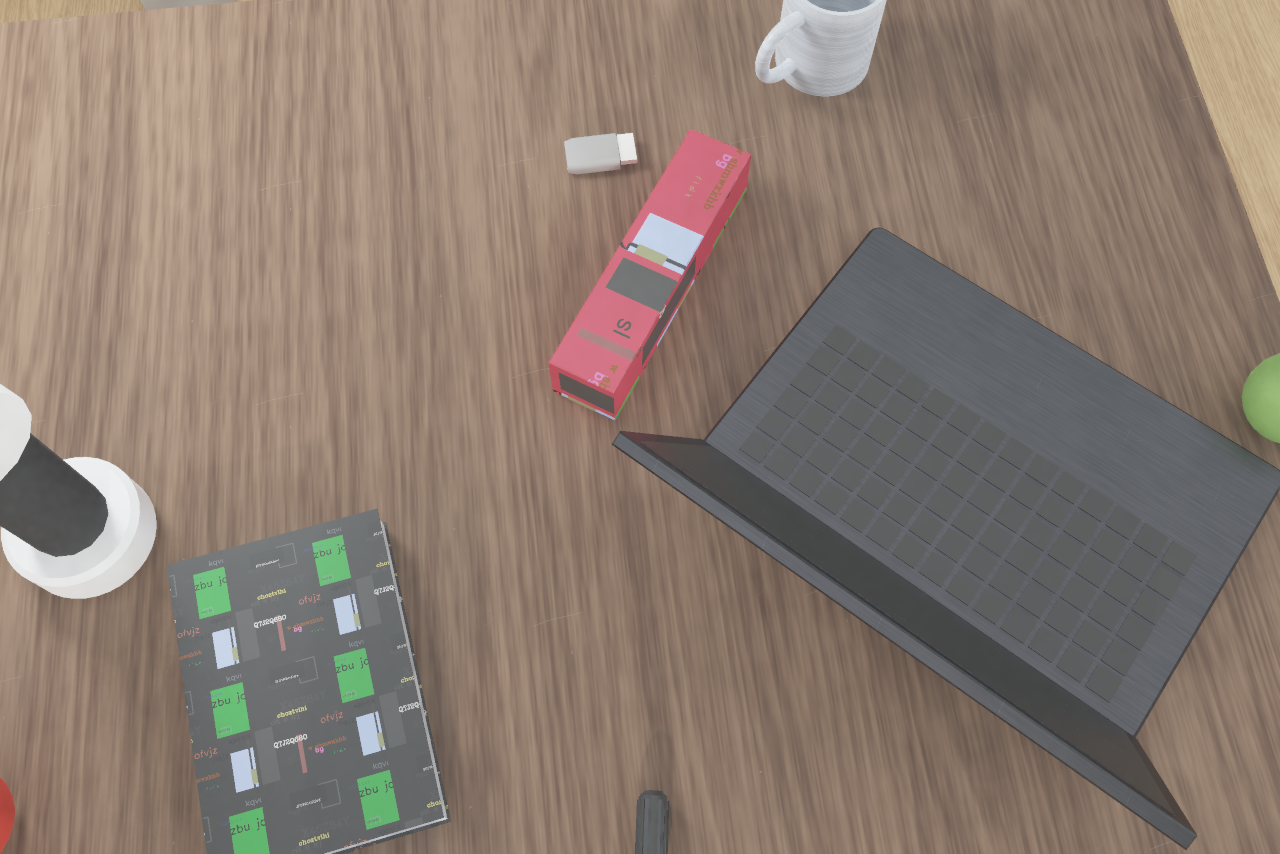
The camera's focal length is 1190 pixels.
Depth-wise, which is further back, the mug @ (821, 45) or the book @ (304, 693)?
[1] the mug
[2] the book

[1] the mug

Depth-wise, which is further back, the plug @ (599, 153) or the point at (1, 741)?
[1] the plug @ (599, 153)
[2] the point at (1, 741)

[1] the plug @ (599, 153)

How much farther from the viewer is the point at (1005, 320) than the point at (405, 815)?
[1] 0.215 meters
[2] 0.137 meters

[2] 0.137 meters

